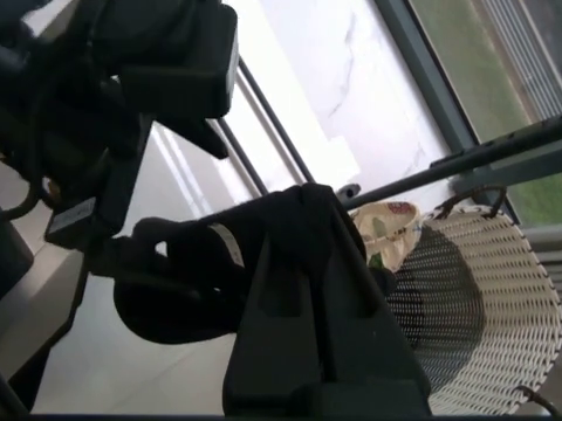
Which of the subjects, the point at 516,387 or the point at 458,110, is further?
the point at 458,110

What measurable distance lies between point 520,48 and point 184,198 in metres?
1.084

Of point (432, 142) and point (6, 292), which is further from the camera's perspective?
point (432, 142)

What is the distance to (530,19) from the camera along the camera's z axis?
3.608 feet

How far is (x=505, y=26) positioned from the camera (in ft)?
3.778

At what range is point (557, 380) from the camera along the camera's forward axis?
124.4 centimetres

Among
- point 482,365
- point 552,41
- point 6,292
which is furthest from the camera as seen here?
point 552,41

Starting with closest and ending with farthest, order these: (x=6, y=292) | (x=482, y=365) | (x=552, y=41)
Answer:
(x=6, y=292)
(x=482, y=365)
(x=552, y=41)

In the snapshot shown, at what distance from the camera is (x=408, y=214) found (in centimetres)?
52.5

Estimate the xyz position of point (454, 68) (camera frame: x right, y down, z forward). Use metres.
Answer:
(0.594, -0.487, 1.307)

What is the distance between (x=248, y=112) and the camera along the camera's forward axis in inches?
40.79

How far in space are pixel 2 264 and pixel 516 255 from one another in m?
0.908

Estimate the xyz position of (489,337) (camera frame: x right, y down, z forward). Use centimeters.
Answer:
(46.4, 28.3, 85.0)

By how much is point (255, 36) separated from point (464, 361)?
3.265 ft

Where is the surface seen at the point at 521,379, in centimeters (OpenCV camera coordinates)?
(43.8, 30.9, 69.6)

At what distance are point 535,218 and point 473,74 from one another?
539 millimetres

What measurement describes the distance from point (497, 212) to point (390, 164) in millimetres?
557

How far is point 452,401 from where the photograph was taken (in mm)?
691

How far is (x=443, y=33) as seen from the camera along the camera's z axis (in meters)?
1.283

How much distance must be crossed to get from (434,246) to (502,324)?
0.222 metres

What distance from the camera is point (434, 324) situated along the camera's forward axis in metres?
0.967

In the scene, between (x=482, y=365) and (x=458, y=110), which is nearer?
(x=482, y=365)

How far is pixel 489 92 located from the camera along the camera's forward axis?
1.263 m
